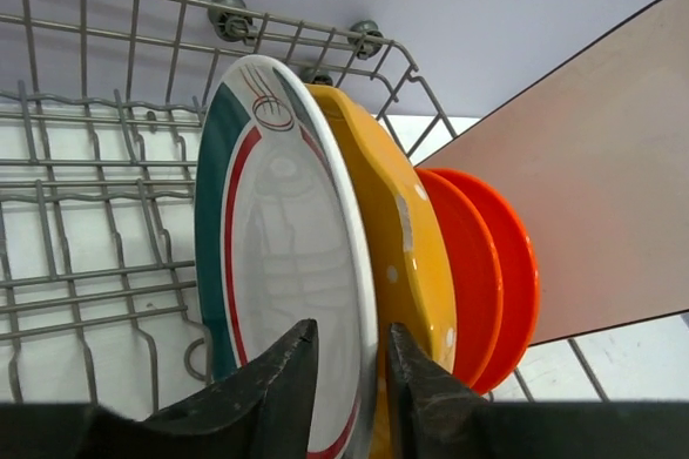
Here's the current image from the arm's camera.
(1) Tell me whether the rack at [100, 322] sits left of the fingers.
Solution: yes
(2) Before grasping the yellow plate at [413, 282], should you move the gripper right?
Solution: yes
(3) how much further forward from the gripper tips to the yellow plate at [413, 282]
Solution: Something like 0.9 centimeters.
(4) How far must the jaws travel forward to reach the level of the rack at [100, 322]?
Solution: About 6.6 centimeters.
